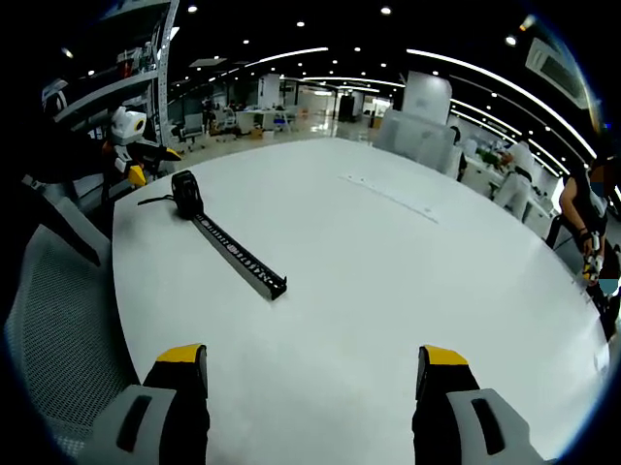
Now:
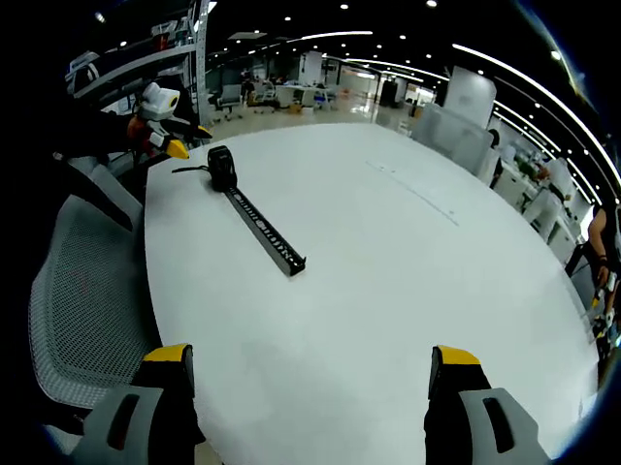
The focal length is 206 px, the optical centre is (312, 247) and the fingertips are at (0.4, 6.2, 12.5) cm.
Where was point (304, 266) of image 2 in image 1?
[286, 287]
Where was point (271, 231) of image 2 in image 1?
[244, 254]
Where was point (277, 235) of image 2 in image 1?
[252, 258]
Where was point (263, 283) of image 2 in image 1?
[242, 308]
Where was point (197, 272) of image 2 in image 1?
[170, 305]
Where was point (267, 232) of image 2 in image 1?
[240, 255]
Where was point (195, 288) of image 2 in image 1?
[169, 321]
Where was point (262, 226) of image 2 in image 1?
[234, 250]
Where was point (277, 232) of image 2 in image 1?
[252, 254]
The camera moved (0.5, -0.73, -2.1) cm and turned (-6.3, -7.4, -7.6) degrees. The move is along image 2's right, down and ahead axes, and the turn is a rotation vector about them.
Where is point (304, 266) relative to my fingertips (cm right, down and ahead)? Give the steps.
Same point in image 1: (286, 287)
Lens distortion: small
Without the rotation = (286, 287) rotated by (6.3, 7.4, 7.6) degrees = (309, 262)
Parallax in x = 309 - 304 = 5 px, too small to triangulate
Depth: about 27.3 cm
Right of the camera = (x - centre x) * depth / focal length = (304 - 312) * 27.3 / 206 = -1.1 cm
Down from the camera = (y - centre y) * depth / focal length = (266 - 247) * 27.3 / 206 = 2.5 cm
From the fingertips = (right, down, depth) - fingertips = (-1.1, 2.5, 27.3) - (0.4, 6.2, 12.5) = (-1.5, -3.7, 14.8) cm
Between the fingers? no
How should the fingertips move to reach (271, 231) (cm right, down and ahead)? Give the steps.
Same point in image 1: (244, 254)
Lens distortion: small
Without the rotation = (244, 254) rotated by (6.3, 7.4, 7.6) degrees = (273, 224)
Parallax in y = 224 - 231 = -7 px, too small to triangulate
Depth: about 30.5 cm
Right of the camera: about -6.3 cm
Down from the camera: about -2.5 cm
From the fingertips = (right, down, depth) - fingertips = (-6.3, -2.5, 30.5) - (0.4, 6.2, 12.5) = (-6.7, -8.7, 18.0) cm
Between the fingers? no
